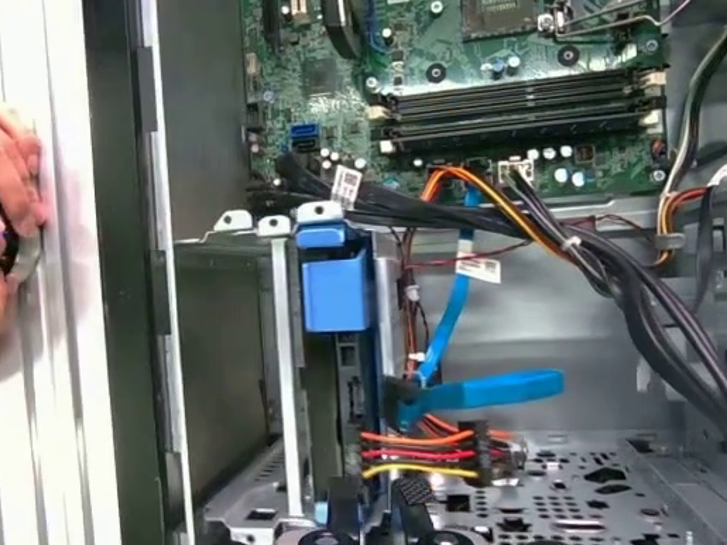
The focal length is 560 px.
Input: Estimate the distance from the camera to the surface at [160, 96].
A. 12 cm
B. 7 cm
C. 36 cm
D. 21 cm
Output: D
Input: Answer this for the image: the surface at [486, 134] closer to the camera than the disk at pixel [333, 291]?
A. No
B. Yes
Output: A
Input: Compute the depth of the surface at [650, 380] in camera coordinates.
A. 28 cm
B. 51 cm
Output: A
